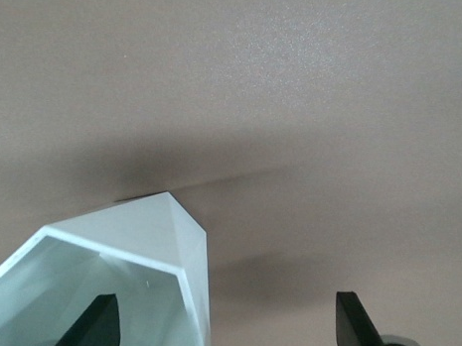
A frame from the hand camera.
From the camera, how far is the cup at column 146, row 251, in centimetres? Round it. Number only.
15

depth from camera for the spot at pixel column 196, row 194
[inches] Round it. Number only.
8

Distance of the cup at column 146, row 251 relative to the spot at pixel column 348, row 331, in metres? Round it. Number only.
0.08

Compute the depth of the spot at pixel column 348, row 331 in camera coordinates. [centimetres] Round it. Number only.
13

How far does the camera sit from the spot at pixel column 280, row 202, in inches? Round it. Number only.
8

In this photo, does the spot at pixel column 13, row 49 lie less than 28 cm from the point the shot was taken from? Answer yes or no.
yes

